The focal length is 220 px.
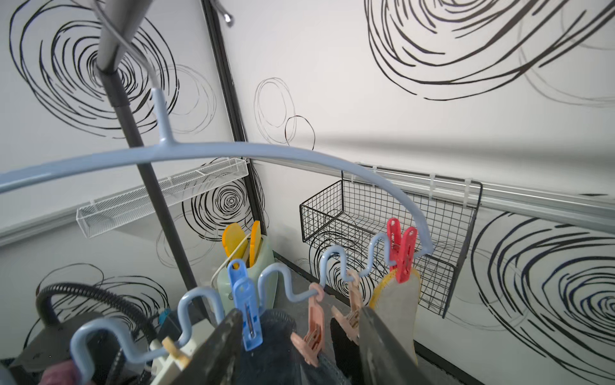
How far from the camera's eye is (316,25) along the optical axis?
1.493 feet

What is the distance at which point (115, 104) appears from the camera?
0.826ft

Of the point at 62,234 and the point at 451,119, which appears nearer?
the point at 451,119

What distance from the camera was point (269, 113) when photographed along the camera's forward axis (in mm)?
675

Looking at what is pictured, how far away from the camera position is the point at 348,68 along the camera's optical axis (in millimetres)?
441

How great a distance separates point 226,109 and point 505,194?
0.79 metres

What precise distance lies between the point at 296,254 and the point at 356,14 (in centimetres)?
71.1

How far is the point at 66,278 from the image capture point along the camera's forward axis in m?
0.56

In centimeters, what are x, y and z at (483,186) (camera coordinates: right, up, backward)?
(28.9, 0.8, -33.9)

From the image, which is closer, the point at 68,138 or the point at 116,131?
the point at 68,138

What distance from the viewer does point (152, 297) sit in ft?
2.34

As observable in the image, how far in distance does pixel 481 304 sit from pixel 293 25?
0.69m

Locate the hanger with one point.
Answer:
(266,152)

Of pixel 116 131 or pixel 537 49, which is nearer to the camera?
pixel 537 49

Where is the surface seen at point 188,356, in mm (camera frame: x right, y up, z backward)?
(-102, -139, -194)

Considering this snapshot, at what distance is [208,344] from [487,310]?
56.9cm

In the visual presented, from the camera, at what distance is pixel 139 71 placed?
1.946ft

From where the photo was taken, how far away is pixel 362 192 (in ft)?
1.66
